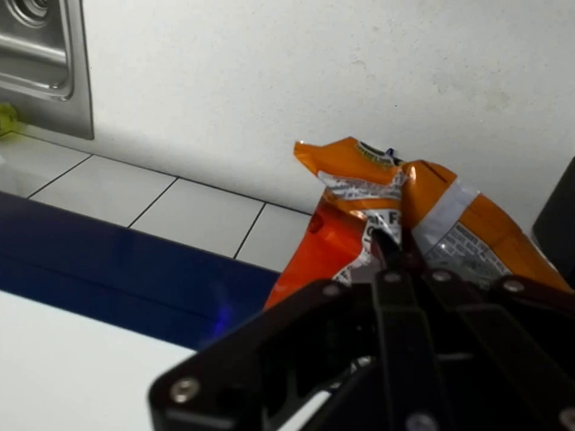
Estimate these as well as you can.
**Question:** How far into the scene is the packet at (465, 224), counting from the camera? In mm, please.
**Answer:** The estimated depth of the packet at (465, 224) from the camera is 159 millimeters.

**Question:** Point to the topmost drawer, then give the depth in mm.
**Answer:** I can't tell, because I don't see any topmost drawer.

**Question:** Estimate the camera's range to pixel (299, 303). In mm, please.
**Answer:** Relative to the camera, pixel (299, 303) sits at a depth of 114 millimeters.

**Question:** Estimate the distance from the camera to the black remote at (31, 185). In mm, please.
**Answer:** I don't see any black remote in this image.

